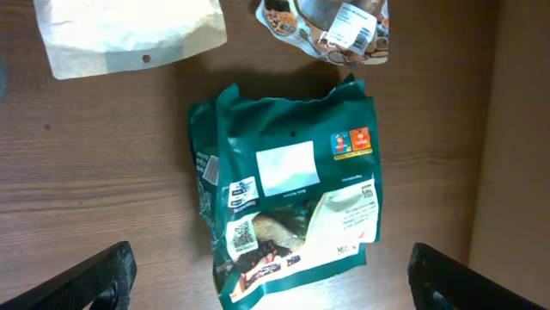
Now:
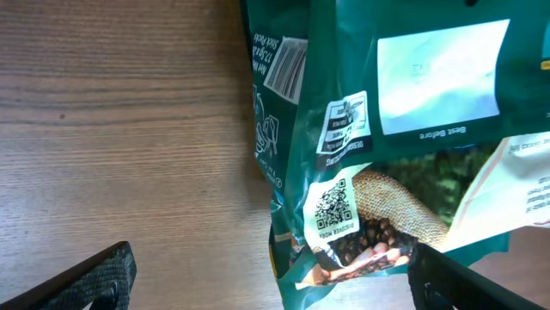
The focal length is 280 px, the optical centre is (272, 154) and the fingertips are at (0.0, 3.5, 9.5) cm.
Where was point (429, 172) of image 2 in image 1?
[290, 213]
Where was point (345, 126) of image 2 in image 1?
[241, 193]
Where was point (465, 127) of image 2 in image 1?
[305, 189]
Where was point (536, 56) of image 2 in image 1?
[331, 154]
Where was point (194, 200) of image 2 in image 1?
[162, 252]
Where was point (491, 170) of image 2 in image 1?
[320, 209]
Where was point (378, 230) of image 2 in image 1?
[268, 246]
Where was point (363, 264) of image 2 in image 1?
[262, 266]
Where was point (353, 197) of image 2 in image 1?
[253, 230]
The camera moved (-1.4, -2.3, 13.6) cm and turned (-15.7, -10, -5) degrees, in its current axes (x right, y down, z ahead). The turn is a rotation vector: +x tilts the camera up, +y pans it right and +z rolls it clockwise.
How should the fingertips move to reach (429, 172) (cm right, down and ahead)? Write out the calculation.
Match in image 1: (290, 213)
Lens distortion: small
With the camera's turn undone = (290, 213) rotated by (15.7, 10, 5) degrees = (338, 139)
Parallax in x = 338 - 429 = -91 px
Pixels from centre = 338 - 272 = 66 px
Depth = (focal length * move right - pixels from centre * move ahead) / parallax = (280 * (-1.4) - 66 * 13.6) / (-91) = (-392 - 897.6) / (-91) = -1289.6 / (-91) = 14.2 cm
Right of the camera = (x - centre x) * depth / focal length = (429 - 272) * 14.2 / 280 = 8.0 cm
Down from the camera = (y - centre y) * depth / focal length = (172 - 154) * 14.2 / 280 = 0.9 cm
Offset = (right, down, depth) - fingertips = (8.0, 0.9, 14.2) - (0.0, 3.5, 9.5) = (8.0, -2.6, 4.7) cm
Between the fingers? no
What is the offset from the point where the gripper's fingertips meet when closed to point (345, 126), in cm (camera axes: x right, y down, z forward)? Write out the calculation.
Match in image 1: (241, 193)
Lens distortion: small
With the camera's turn undone = (241, 193) rotated by (15.7, 10, 5) degrees = (290, 115)
Parallax in x = 290 - 345 = -55 px
Pixels from centre = 290 - 272 = 18 px
Depth = (focal length * move right - pixels from centre * move ahead) / parallax = (280 * (-1.4) - 18 * 13.6) / (-55) = (-392 - 244.8) / (-55) = -636.8 / (-55) = 11.6 cm
Right of the camera = (x - centre x) * depth / focal length = (345 - 272) * 11.6 / 280 = 3.0 cm
Down from the camera = (y - centre y) * depth / focal length = (126 - 154) * 11.6 / 280 = -1.2 cm
Offset = (right, down, depth) - fingertips = (3.0, -1.2, 11.6) - (0.0, 3.5, 9.5) = (3.0, -4.7, 2.1) cm
Between the fingers? no
